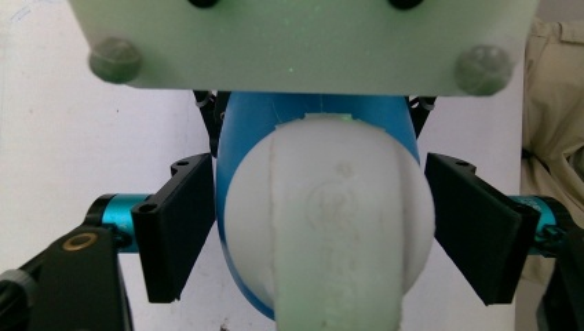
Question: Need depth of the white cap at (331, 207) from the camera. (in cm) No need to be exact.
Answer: 5 centimetres or so.

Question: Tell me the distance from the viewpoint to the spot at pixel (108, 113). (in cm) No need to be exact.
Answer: The camera is 28 centimetres from the spot at pixel (108, 113).

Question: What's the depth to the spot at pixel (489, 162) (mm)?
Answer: I'd estimate 264 millimetres.

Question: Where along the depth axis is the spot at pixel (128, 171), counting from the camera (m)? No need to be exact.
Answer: Approximately 0.28 metres.

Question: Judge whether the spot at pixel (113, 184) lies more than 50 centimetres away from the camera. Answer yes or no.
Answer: No.

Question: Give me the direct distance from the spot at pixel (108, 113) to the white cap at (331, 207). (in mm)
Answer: Somewhere around 295 millimetres.

